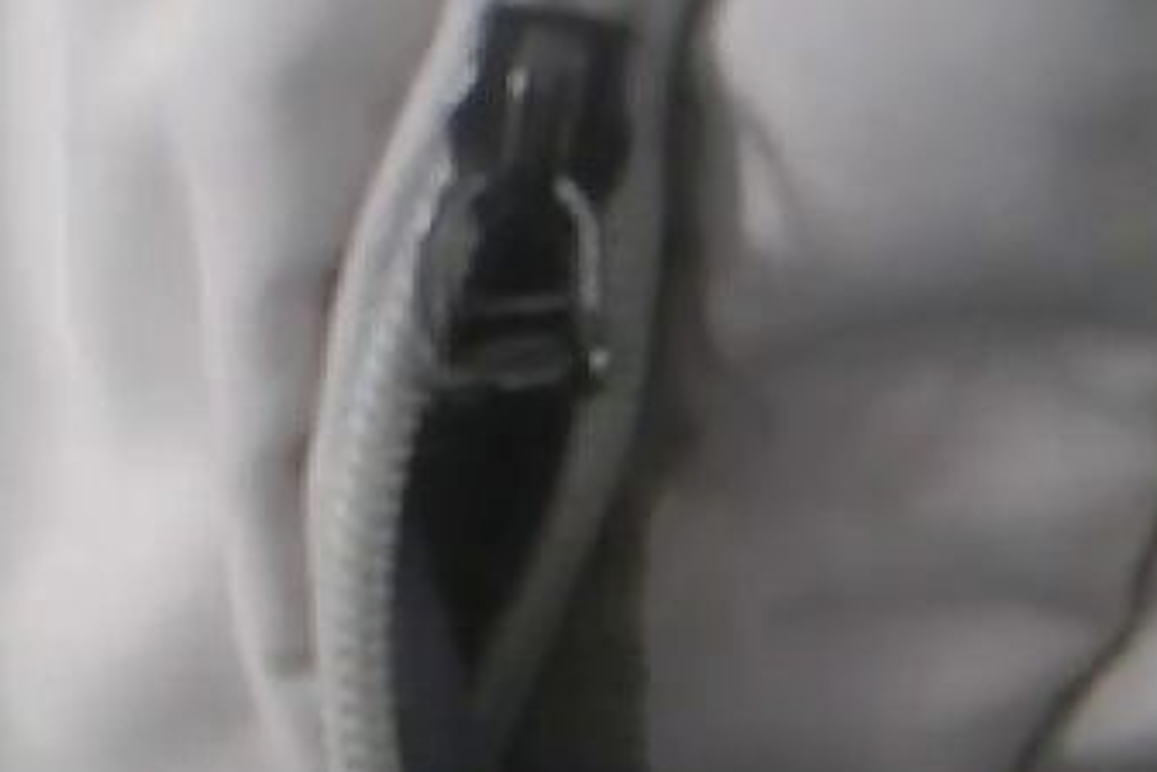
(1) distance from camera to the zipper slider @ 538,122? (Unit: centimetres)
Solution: The camera is 9.9 centimetres from the zipper slider @ 538,122.
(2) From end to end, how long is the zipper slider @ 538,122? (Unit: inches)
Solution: 0.9 inches, roughly.
